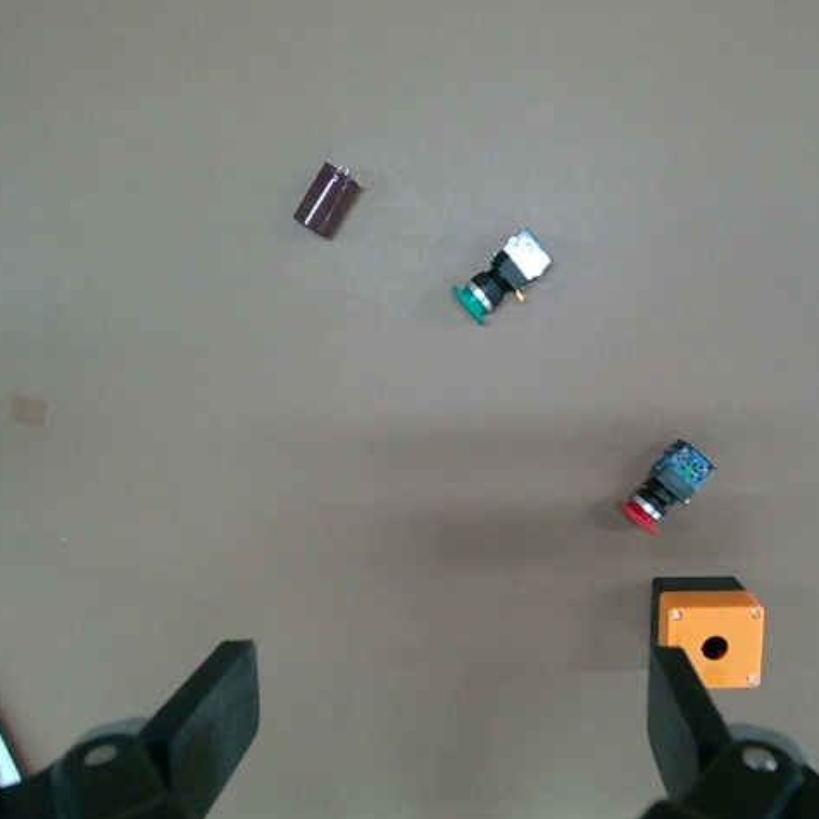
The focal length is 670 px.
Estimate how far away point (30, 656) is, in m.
0.606
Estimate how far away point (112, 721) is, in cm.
61.6
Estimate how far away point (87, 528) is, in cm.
58.6
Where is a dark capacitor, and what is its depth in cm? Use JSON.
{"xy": [331, 193], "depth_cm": 51.7}
